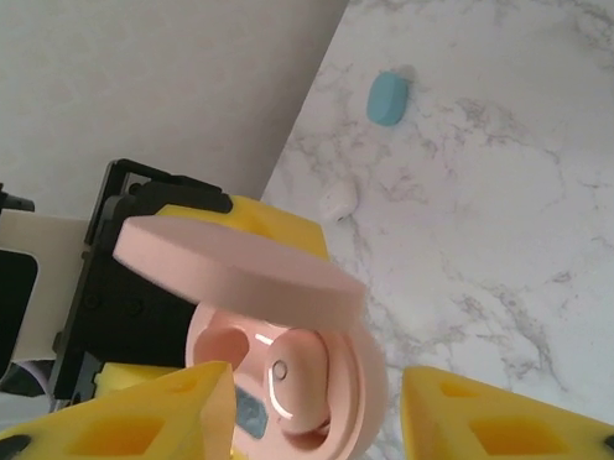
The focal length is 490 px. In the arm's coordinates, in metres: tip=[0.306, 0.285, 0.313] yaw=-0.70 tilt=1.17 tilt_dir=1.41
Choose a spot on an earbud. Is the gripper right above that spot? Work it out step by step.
Earbud: pixel (291, 382)
Going straight down, the gripper lands at: (348, 380)
Error right in the picture ≈ -0.013 m
Error up in the picture ≈ 0.000 m
Picture right, in the arm's axes = (cos(yaw), sin(yaw)) = (cos(-0.70), sin(-0.70)) = (0.765, -0.644)
Picture up, in the arm's axes = (-sin(yaw), cos(yaw)) = (0.644, 0.765)
Move = error right × picture right + error up × picture up = -0.013 × (0.765, -0.644) + 0.000 × (0.644, 0.765) = (-0.010, 0.008) m
New position = tip + move = (0.306, 0.285) + (-0.010, 0.008) = (0.296, 0.293) m
Length of the move = √((-0.010)² + 0.008²) = 0.013 m
Lined up (within 0.02 m)? 0.013 < 0.02, so yes
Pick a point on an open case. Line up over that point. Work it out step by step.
Open case: pixel (242, 264)
Going straight down, the gripper lands at: (348, 380)
Error right in the picture ≈ 0.006 m, after correcting for the viewing angle (in raw pixels, the point is left of the landing spot)
Error up in the picture ≈ 0.017 m
Picture right, in the arm's axes = (cos(yaw), sin(yaw)) = (cos(-0.70), sin(-0.70)) = (0.765, -0.644)
Picture up, in the arm's axes = (-sin(yaw), cos(yaw)) = (0.644, 0.765)
Move = error right × picture right + error up × picture up = 0.006 × (0.765, -0.644) + 0.017 × (0.644, 0.765) = (0.016, 0.009) m
New position = tip + move = (0.306, 0.285) + (0.016, 0.009) = (0.322, 0.294) m
Length of the move = √(0.016² + 0.009²) = 0.018 m
Lined up before the move (within 0.02 m)? 0.018 < 0.02, so yes
